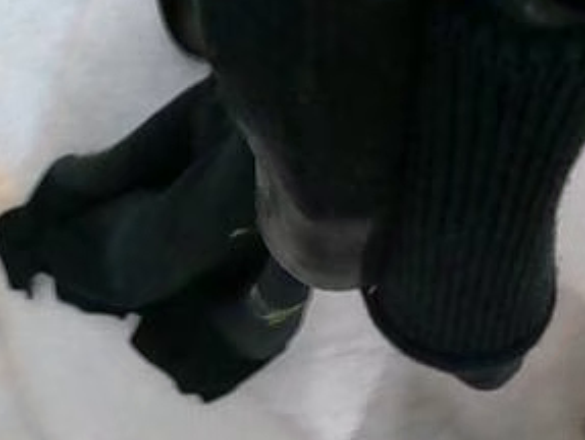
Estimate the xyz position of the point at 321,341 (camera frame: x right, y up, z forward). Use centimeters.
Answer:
(2.3, -9.9, 66.3)

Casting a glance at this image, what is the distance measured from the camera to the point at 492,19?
0.080 metres

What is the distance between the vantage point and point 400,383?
0.665 metres

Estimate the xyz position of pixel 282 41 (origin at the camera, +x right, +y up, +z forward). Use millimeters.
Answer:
(-1, 17, 84)

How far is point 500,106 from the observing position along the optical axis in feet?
0.285

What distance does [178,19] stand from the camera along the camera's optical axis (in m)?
0.632

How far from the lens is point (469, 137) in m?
0.090

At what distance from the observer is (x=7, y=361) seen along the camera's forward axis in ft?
2.185

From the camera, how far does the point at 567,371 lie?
660mm

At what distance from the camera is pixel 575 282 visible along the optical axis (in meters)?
0.653

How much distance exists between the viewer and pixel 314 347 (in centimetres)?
66.3

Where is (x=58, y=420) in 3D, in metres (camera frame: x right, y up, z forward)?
(-0.191, -0.164, 0.670)
